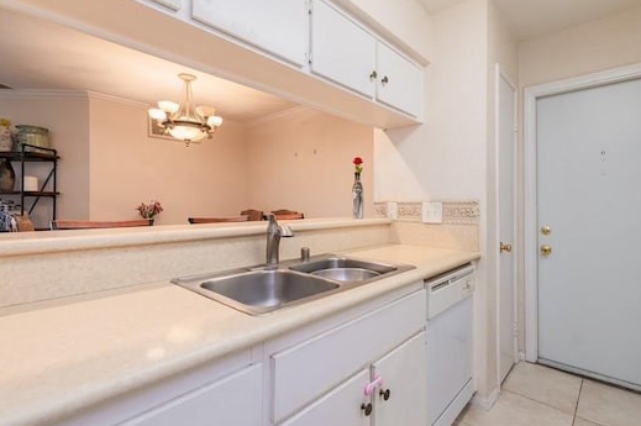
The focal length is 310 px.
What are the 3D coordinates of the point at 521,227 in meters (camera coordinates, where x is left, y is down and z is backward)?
(-1.50, 0.11, -2.33)

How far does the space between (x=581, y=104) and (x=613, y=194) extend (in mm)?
643

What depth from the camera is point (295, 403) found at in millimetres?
798

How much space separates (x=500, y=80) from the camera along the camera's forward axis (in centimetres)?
197

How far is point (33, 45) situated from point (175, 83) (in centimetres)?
116

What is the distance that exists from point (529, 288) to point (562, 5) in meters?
1.87

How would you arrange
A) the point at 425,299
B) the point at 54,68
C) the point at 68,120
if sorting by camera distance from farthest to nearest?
1. the point at 68,120
2. the point at 54,68
3. the point at 425,299

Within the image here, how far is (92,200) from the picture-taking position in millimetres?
3868

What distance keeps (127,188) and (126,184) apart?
0.05 m

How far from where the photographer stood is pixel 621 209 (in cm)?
199

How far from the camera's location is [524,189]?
2.31 m

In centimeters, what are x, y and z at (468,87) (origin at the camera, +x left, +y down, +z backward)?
(-88, -75, -184)

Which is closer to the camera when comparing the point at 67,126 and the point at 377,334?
the point at 377,334

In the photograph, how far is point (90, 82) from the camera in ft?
11.4

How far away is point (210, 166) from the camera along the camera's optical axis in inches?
193

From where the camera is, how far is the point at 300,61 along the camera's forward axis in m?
1.27

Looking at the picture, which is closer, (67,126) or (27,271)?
(27,271)

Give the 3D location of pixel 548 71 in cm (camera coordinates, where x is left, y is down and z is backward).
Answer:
(-164, -102, -222)

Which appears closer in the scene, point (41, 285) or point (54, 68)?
point (41, 285)

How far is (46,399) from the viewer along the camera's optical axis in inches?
18.0

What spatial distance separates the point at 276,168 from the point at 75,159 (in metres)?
2.47

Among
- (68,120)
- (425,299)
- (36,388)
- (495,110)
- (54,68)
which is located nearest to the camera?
(36,388)

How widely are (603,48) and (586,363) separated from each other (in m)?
2.10
